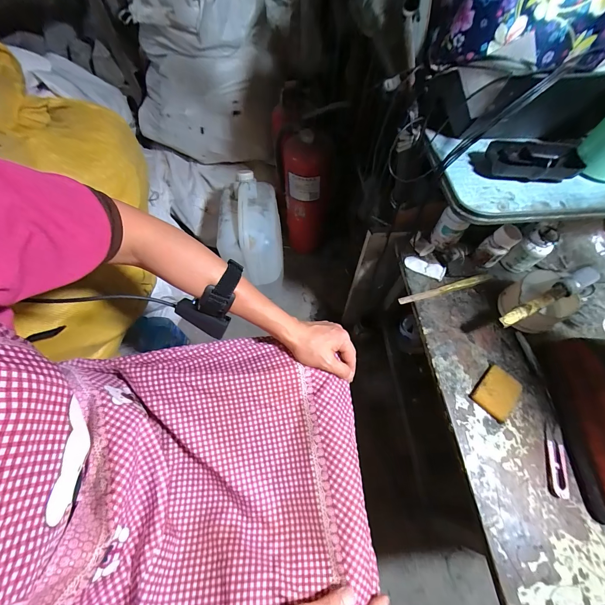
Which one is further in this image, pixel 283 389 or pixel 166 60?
pixel 166 60

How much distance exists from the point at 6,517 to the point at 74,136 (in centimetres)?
58.0

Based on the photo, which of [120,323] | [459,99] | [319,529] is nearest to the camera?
[319,529]

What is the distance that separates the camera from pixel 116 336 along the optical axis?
23.05 inches

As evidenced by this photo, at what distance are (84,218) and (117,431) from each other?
223 millimetres

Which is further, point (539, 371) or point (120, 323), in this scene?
point (120, 323)

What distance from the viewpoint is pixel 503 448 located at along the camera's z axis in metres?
0.408

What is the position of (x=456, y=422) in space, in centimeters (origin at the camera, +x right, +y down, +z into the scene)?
(22.5, 17.5, 42.3)

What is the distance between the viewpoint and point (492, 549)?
35.9 centimetres

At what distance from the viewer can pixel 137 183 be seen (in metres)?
0.570

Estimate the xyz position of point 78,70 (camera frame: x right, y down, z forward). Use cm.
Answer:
(-61.9, -63.9, 80.0)

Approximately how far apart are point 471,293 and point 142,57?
1069 mm

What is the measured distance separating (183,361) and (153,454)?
11.4 centimetres

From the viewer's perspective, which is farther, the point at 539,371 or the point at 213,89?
the point at 213,89

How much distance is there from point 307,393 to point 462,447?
9.31 inches

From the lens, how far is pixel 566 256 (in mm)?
519

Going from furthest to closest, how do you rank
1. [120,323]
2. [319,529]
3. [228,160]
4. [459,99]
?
[228,160] → [120,323] → [459,99] → [319,529]

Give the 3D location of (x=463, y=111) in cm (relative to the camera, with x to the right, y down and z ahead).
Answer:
(21.3, -25.3, 38.2)

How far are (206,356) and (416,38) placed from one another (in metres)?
0.490

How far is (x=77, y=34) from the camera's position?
34.10 inches

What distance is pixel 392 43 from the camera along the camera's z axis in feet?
1.572

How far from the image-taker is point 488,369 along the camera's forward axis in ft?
1.486

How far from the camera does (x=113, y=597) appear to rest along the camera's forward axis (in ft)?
0.961
